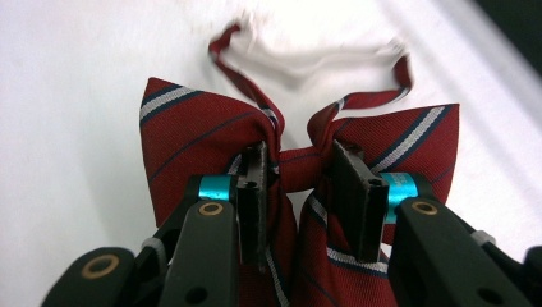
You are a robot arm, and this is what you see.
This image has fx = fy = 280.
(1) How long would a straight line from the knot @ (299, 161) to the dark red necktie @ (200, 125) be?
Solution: The vector from the knot @ (299, 161) to the dark red necktie @ (200, 125) has a length of 3.7 cm.
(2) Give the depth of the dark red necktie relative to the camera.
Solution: The distance from the camera to the dark red necktie is 9.7 cm.
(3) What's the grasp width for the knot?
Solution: The width of the knot is 1.5 cm.
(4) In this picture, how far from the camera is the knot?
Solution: The camera is separated from the knot by 9.8 cm.
